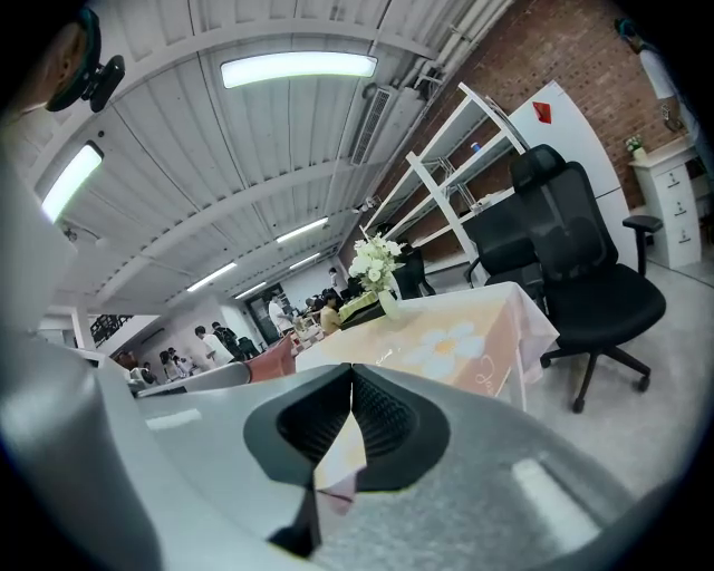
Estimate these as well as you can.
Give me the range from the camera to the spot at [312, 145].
1.91 metres
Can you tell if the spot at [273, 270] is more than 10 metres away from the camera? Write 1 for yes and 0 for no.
0
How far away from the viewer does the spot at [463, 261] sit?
1.79 metres
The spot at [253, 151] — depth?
1.51 metres
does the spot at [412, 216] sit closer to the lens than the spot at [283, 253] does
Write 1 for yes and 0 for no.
1
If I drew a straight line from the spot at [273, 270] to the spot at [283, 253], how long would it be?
0.67 metres
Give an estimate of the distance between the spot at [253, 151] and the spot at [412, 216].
2.25 metres
